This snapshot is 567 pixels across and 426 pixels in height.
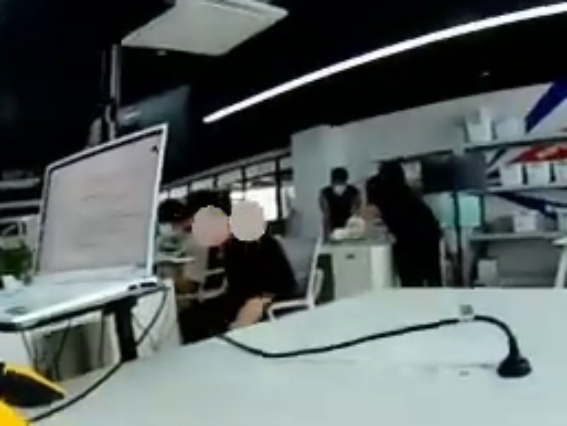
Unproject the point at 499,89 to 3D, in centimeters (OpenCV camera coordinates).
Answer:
(235.2, -147.0, 471.7)

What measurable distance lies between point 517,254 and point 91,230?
4585 mm

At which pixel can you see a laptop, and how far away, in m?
[93, 210], 0.768 m

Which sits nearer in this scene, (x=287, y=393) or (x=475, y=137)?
(x=287, y=393)

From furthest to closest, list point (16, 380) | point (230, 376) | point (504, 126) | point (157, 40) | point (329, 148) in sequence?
point (329, 148) > point (504, 126) > point (157, 40) > point (230, 376) > point (16, 380)

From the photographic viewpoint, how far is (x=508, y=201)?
14.909 ft

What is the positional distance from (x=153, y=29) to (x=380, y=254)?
8.007 ft

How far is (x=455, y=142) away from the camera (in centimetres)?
507.0

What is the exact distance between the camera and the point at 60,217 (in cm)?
82.0

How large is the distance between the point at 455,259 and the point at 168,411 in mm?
3779

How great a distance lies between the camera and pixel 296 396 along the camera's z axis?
44.9 centimetres

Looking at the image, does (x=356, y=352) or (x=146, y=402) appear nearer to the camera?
(x=146, y=402)

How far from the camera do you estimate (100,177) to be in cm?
77.9

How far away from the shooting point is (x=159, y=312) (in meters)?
1.993

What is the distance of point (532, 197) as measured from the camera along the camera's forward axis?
4.350 meters

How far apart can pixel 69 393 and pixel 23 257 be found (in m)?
2.877

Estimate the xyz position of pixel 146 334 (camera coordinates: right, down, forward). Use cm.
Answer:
(-63.3, 52.5, 200.0)

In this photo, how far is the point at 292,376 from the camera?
0.522 m
